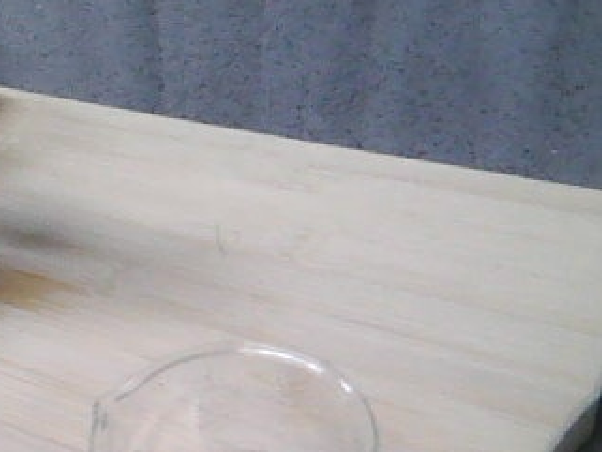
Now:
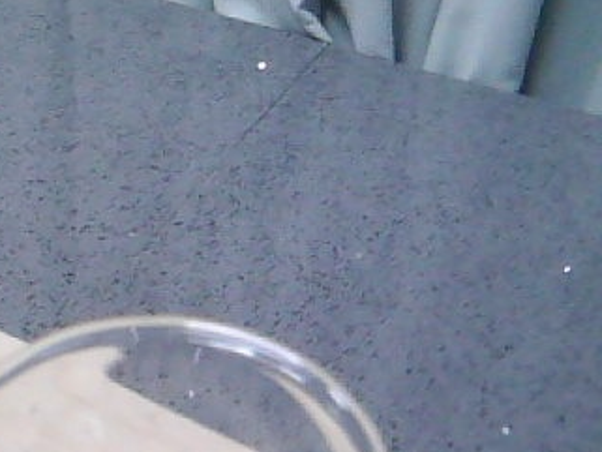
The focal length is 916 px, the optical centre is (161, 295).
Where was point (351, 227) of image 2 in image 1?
[421, 32]
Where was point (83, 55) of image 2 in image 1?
out of view
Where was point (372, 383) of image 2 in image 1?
[448, 121]
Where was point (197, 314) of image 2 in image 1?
[280, 98]
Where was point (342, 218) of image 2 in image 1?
[411, 27]
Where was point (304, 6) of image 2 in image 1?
out of view
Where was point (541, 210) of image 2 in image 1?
out of view
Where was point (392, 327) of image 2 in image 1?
[466, 88]
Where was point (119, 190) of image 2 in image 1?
[201, 32]
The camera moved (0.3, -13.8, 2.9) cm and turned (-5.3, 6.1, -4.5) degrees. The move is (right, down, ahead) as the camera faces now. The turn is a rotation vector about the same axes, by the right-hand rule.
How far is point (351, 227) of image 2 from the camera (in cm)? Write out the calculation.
In image 1: (421, 32)
Lens distortion: small
With the camera's turn undone = (421, 32) rotated by (5.3, -6.1, 4.5) degrees = (348, -37)
Shift in y = -37 - 227 = -264 px
Pixels from centre = -37 - 295 = -332 px
Depth = (focal length · move down - pixels from centre · move ahead) / shift = (916 · (-13.8) - (-332) · 2.9) / (-264) = (-12640.8 - (-962.8)) / (-264) = -11678 / (-264) = 44.2 cm
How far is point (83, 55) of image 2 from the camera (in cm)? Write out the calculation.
In image 1: out of view, so can't triangulate
Depth ≈ 56.3 cm
